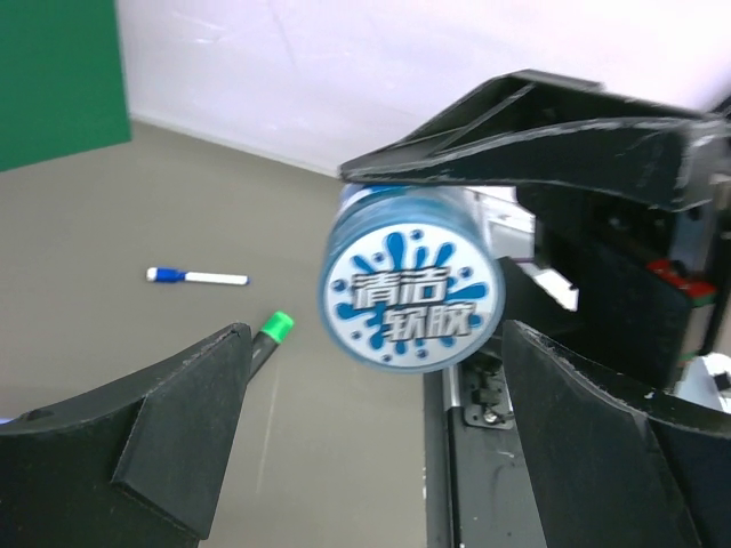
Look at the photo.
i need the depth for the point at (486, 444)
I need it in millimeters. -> 541
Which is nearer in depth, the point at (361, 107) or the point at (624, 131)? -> point at (624, 131)
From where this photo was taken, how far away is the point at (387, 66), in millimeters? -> 602
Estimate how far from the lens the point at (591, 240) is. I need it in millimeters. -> 167
